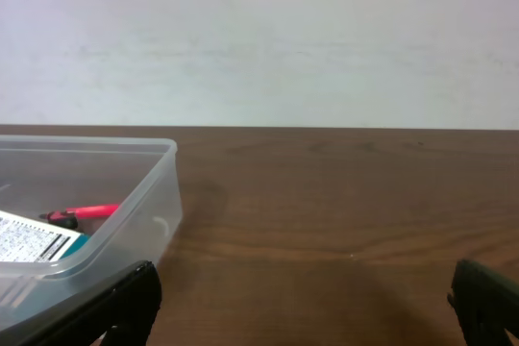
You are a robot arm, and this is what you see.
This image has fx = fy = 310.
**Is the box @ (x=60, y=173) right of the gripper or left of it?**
left

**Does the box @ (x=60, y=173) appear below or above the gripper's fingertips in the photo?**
above

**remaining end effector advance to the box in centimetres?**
26.4 centimeters

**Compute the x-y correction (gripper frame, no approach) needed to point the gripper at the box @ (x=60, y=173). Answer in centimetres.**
29.1 centimeters left; 8.5 centimeters down

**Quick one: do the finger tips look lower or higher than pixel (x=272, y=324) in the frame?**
higher

